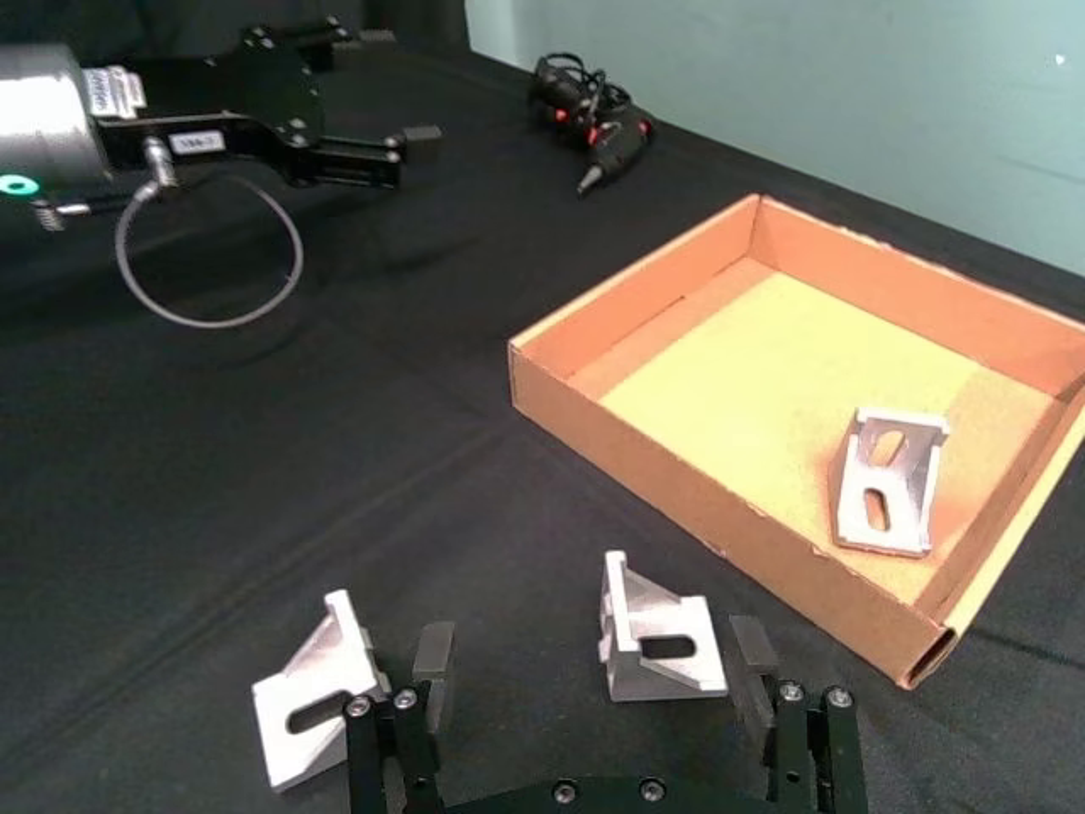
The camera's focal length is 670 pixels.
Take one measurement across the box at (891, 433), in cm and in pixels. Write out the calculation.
Physical size: about 20.4 cm
Endpoints: (646, 256), (1026, 531)
Size in the image = sqrt((1026 - 646)^2 + (531 - 256)^2) = 469 px
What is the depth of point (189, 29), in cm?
71.3
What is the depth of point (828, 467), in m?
0.297
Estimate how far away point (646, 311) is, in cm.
36.4
